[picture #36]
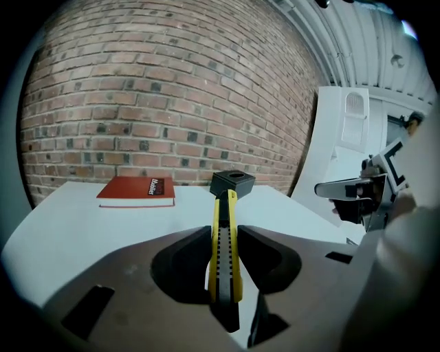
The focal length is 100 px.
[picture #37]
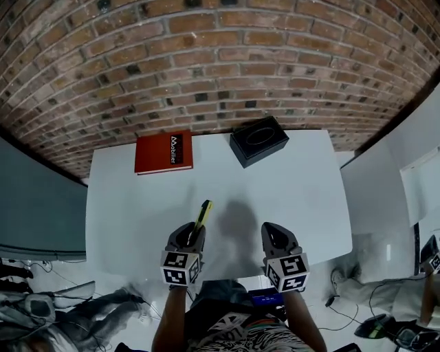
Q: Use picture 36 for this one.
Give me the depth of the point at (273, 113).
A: 0.570 meters.
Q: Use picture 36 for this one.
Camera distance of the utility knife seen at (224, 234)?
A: 0.101 meters.
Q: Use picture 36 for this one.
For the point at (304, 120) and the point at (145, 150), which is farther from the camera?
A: The point at (304, 120).
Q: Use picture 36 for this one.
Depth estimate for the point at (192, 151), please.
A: 0.436 meters.
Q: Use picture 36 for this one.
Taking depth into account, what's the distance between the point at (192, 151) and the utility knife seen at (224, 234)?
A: 0.399 meters.
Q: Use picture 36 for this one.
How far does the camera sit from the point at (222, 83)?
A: 0.373 meters.
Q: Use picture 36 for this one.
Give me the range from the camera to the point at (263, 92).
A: 0.482 meters.
